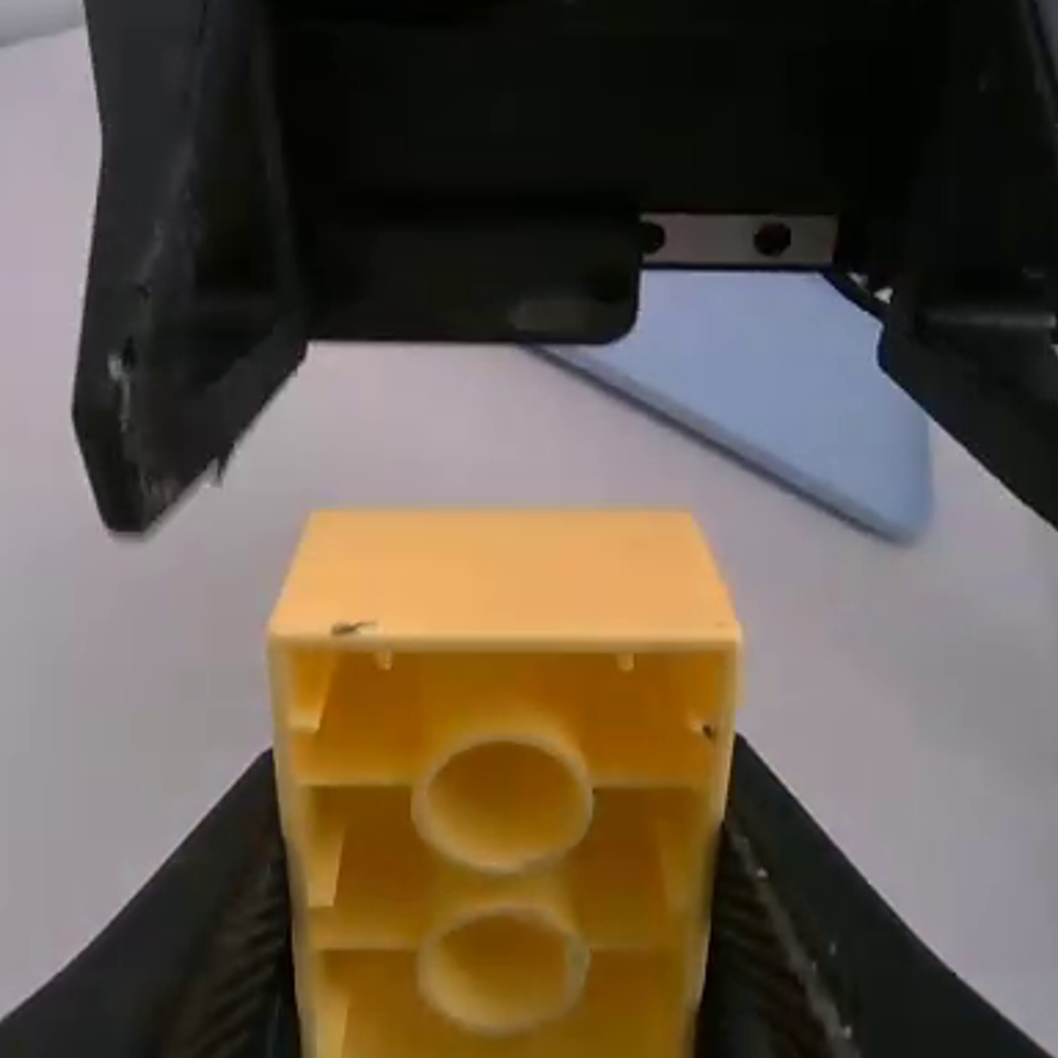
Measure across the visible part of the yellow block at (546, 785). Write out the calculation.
Real span ≈ 3.2 cm
Edges: (276, 785), (728, 785)
Span in the image = 728 - 276 = 452 px
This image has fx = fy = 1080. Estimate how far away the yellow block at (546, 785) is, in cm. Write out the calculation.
Depth = focal length * real span / span in the image = 1080 * 3.2 / 452 = 7.6 cm
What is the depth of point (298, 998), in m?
0.081
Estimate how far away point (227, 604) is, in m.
0.352
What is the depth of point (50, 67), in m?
0.597
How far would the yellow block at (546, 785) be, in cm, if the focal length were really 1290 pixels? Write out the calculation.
Depth = focal length * real span / span in the image = 1290 * 3.2 / 452 = 9.1 cm
